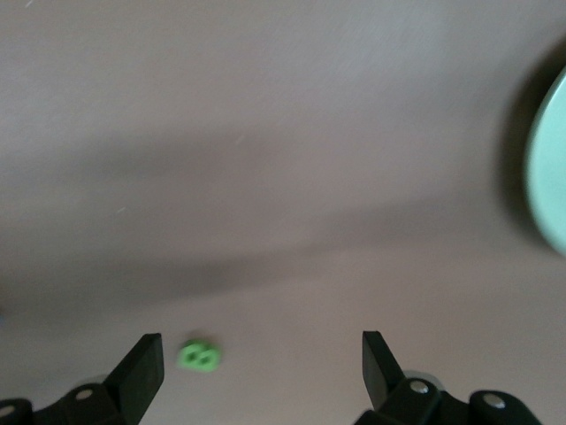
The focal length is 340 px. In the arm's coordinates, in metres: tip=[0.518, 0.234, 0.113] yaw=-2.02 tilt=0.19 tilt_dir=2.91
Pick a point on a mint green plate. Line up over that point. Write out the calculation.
Mint green plate: at (545, 168)
Where the gripper would land: (263, 244)
Gap right in the picture ≈ 0.223 m
Gap up in the picture ≈ 0.059 m
Picture right, in the arm's axes = (cos(yaw), sin(yaw)) = (cos(-2.02), sin(-2.02)) = (-0.434, -0.901)
Picture up, in the arm's axes = (-sin(yaw), cos(yaw)) = (0.901, -0.434)
Move = gap right · picture right + gap up · picture up = 0.223 · (-0.434, -0.901) + 0.059 · (0.901, -0.434) = (-0.044, -0.227) m
Goal = tip + move = (0.518, 0.234) + (-0.044, -0.227) = (0.474, 0.007) m
Distance to move = √((-0.044)² + (-0.227)²) = 0.231 m
Lined up to begin with (within 0.02 m)? 0.231 ≥ 0.02, so no
